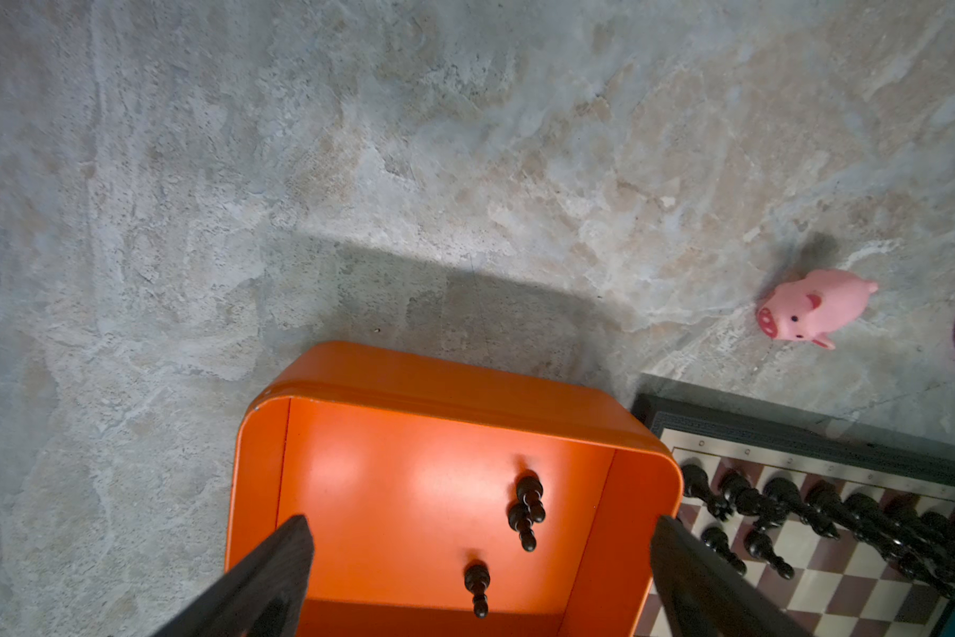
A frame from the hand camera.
In terms of the image's left and right, which way does the black pawn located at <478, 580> go to reach the pink pig?
right
Horizontal direction for moving the orange tray located at <387, 443> to the pink pig? (left/right)
right
To move away from the black pawn, should the gripper go up or down in the image?
up
Along the gripper's pointing axis, does a displacement of 70 mm leave the fingertips short of the plane level with the pink pig? (Y/N)
Y
To drag the orange tray located at <387, 443> across to the black pawn, does it go up or down in the image?
down
